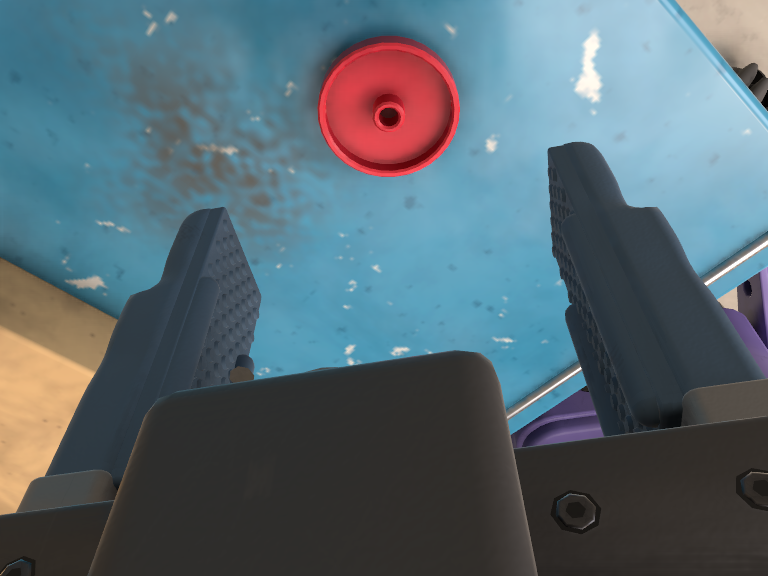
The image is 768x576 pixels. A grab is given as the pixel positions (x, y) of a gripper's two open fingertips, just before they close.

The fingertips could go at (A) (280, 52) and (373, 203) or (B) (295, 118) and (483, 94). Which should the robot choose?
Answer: B

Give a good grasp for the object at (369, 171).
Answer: [[283, 111], [494, 102]]

